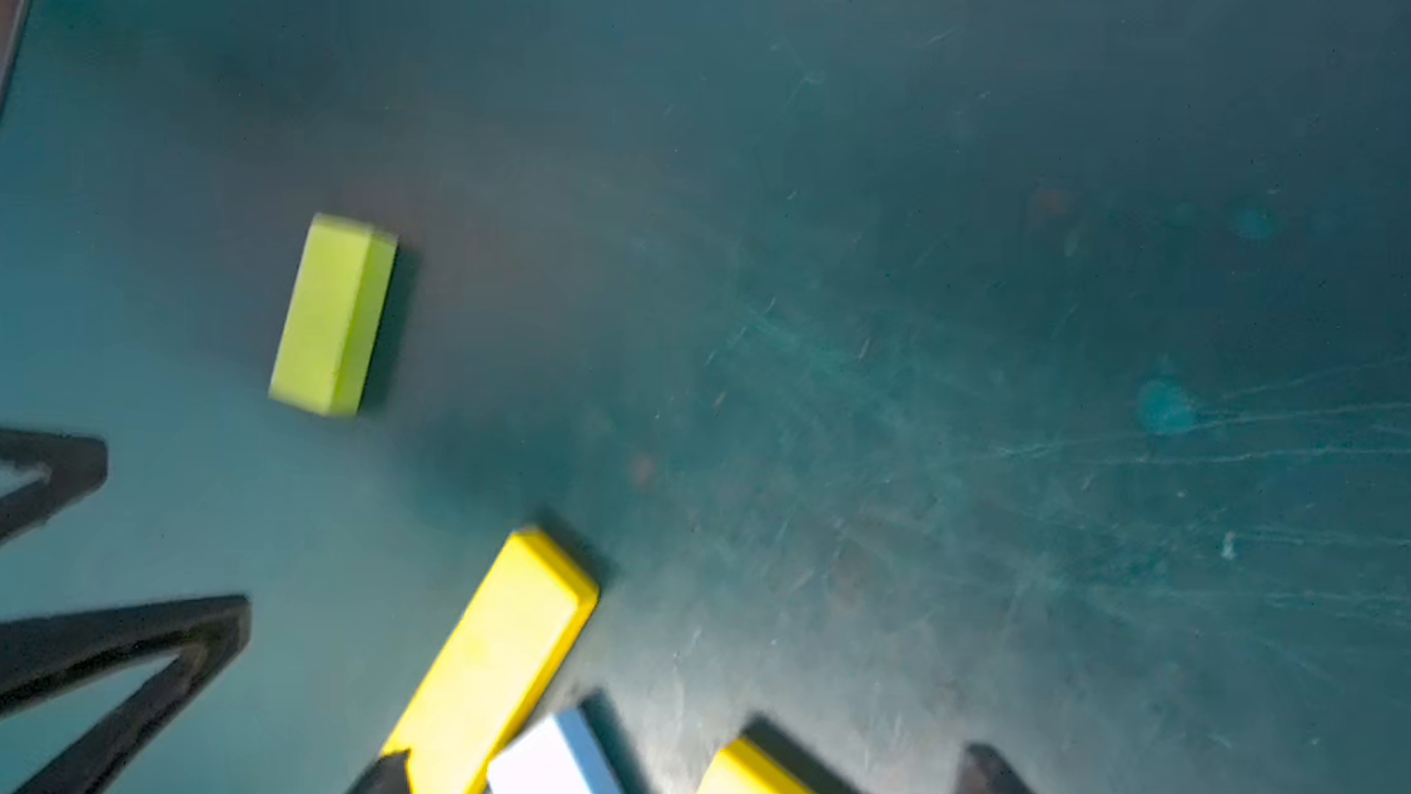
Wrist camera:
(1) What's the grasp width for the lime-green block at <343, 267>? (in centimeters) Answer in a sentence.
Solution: To fit around the lime-green block at <343, 267>, the fingers should spread 3.3 centimeters.
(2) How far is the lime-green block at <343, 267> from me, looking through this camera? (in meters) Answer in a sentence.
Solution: From the lens, the lime-green block at <343, 267> is about 0.296 meters away.
